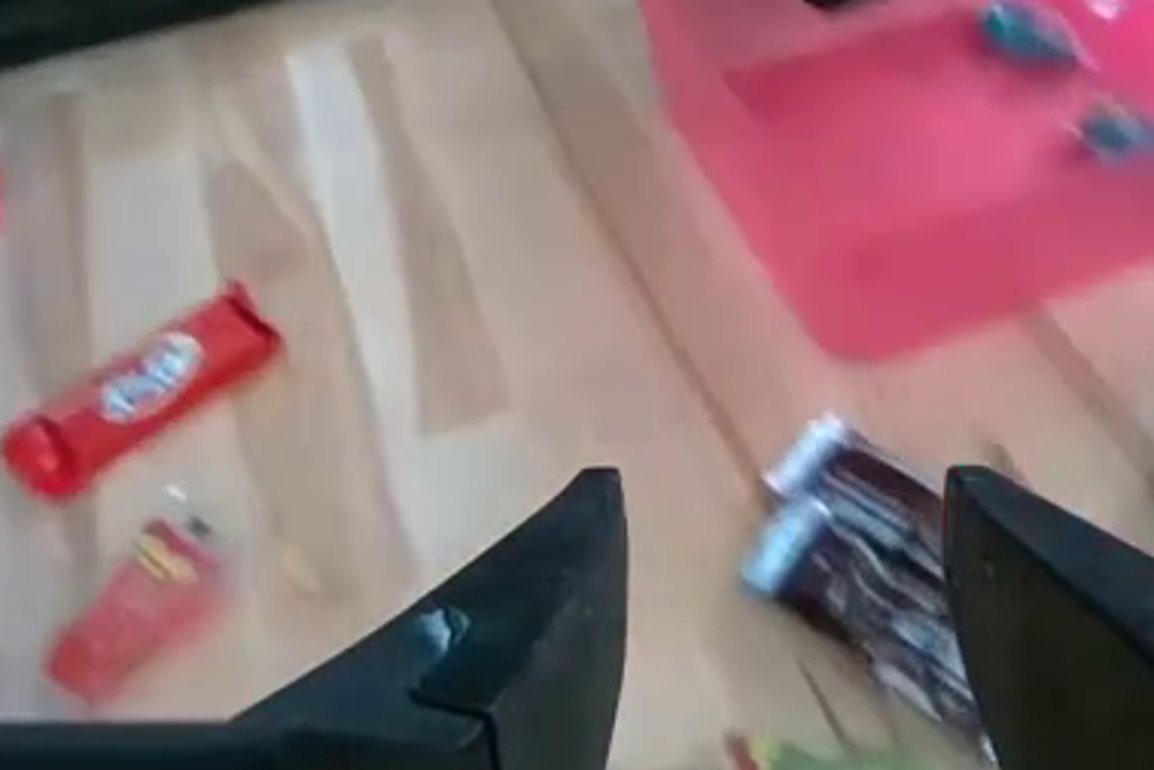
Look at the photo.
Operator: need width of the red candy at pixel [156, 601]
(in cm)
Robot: approximately 2.4 cm
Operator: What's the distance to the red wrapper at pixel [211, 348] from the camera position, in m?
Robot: approximately 0.327 m
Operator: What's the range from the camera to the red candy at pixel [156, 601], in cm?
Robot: approximately 27.2 cm
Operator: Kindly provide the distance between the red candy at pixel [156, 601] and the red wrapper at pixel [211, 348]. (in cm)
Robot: approximately 9.0 cm
